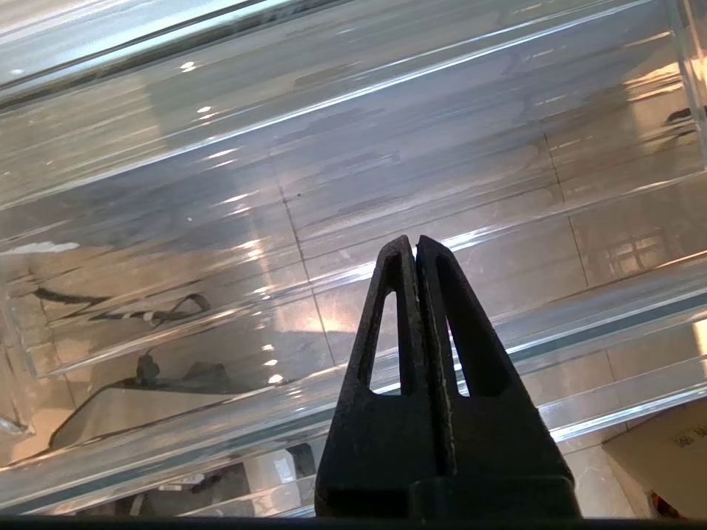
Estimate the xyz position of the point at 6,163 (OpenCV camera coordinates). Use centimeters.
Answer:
(-22.3, -6.5, 31.4)

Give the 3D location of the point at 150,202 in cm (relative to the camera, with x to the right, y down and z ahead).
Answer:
(-13.2, -4.1, 31.6)

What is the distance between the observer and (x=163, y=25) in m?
0.29

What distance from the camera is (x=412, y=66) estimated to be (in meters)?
0.30

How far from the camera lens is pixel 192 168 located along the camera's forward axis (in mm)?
314

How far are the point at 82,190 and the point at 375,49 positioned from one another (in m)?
0.21

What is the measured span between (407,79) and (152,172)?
17.6 cm

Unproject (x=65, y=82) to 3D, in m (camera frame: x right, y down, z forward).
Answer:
(-0.180, -0.114, 0.304)

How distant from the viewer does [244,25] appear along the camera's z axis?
0.30 m

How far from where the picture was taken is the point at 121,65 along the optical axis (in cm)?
30.2

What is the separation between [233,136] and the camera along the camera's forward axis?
310 mm

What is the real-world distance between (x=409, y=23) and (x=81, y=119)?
0.715ft

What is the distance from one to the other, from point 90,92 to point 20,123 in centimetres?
4.9

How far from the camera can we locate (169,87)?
30.6cm

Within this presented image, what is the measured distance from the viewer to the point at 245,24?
0.981 ft

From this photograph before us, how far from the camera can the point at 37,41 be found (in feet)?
0.90

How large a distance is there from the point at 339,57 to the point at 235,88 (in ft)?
0.23

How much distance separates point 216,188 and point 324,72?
10.2cm
